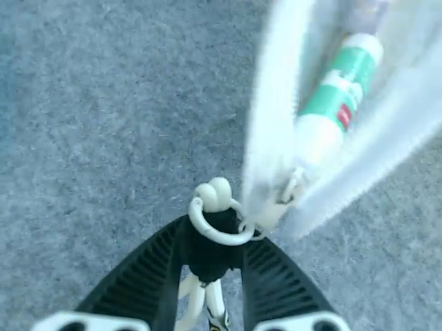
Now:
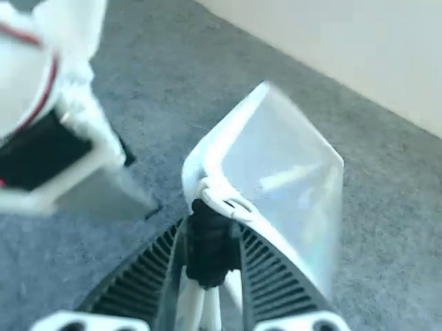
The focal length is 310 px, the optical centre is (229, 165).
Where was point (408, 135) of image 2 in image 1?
out of view
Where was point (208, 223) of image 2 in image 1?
moved
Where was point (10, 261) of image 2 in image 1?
[126, 166]
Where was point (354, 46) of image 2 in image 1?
out of view
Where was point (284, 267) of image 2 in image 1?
on the gripper
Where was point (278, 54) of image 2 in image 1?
out of view
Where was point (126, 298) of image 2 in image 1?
on the gripper
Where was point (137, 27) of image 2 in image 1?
out of view
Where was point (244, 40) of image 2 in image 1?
out of view
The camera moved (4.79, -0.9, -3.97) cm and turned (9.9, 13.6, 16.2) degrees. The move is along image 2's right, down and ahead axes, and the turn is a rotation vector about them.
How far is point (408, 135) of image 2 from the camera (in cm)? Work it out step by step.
Match in image 1: out of view, so can't triangulate
Depth ≈ 43.9 cm
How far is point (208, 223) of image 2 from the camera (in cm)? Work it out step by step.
Match in image 1: it moved, so can't triangulate
Depth ≈ 11.6 cm
